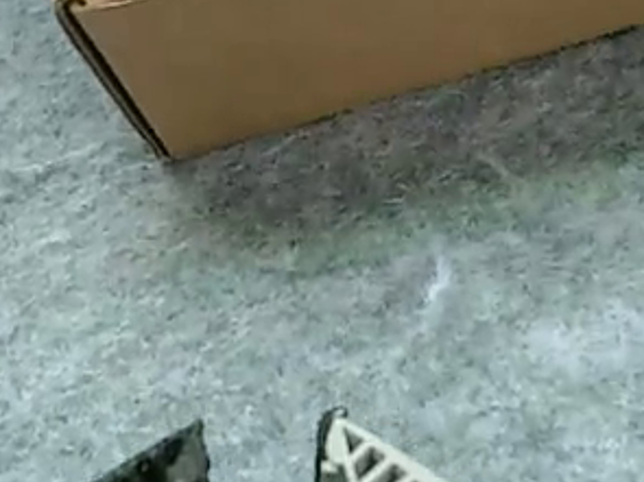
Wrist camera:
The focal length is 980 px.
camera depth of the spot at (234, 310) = 0.185 m
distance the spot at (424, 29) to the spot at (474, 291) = 0.048 m
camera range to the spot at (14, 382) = 0.189 m
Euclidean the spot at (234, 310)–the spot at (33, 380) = 0.042 m
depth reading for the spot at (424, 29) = 0.180 m
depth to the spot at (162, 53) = 0.172 m
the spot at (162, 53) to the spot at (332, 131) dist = 0.041 m
